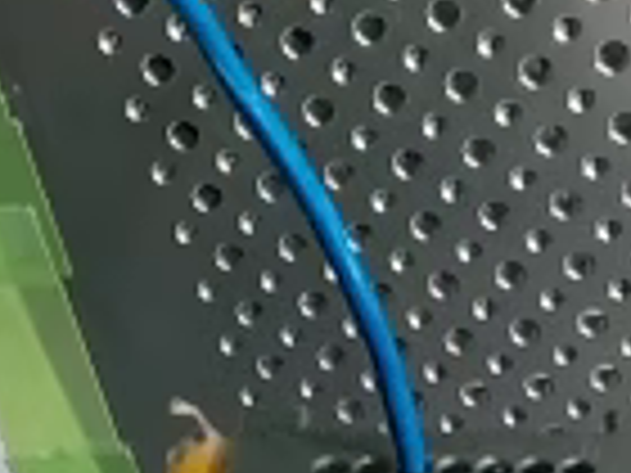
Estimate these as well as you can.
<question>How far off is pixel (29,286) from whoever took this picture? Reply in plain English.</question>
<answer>The distance from the camera to pixel (29,286) is 16.5 inches.</answer>
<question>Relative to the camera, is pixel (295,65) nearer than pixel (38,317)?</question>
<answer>yes</answer>
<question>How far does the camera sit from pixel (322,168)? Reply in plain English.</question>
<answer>In camera coordinates, pixel (322,168) has a depth of 14.9 inches.</answer>
